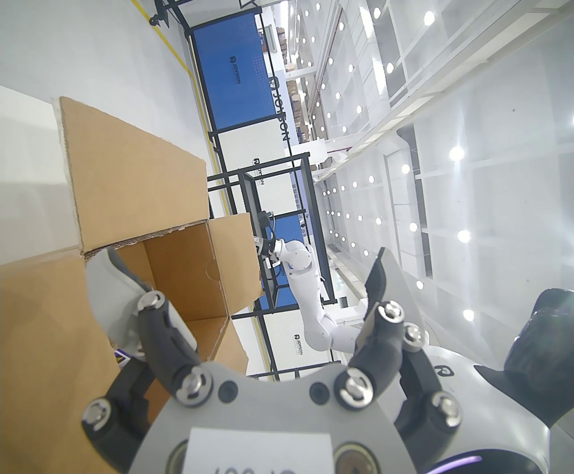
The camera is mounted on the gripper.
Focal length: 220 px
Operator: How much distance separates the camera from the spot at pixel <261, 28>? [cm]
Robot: 269.5 centimeters
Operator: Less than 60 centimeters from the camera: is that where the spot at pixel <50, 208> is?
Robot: yes
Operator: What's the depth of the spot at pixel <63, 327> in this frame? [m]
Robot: 0.141 meters
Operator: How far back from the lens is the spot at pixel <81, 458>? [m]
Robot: 0.125 meters
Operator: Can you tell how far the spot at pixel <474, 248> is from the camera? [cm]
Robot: 350.0 centimeters
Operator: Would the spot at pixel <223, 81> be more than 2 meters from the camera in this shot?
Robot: yes
